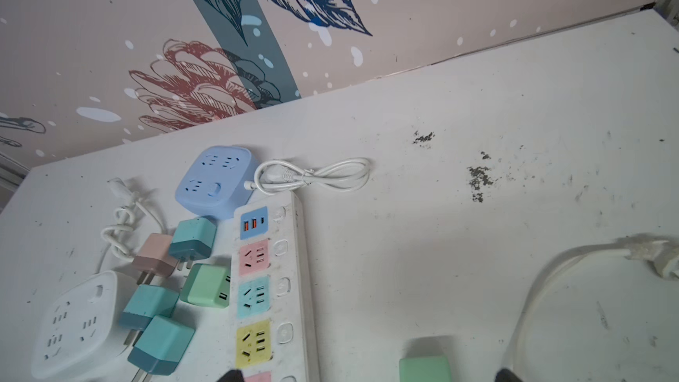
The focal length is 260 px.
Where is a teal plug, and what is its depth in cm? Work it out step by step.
Position in the image: (156, 353)
Endpoints: (136, 342), (177, 364)
Size in the image = sqrt((177 - 136)^2 + (364 - 342)^2) = 47 px
Physical size ≈ 4.6 cm
Distance = focal length * physical size / size in the image = 260 * 4.6 / 47 = 25.4 cm
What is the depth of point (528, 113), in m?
0.328
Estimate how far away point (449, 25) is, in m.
0.400
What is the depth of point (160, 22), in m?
0.378
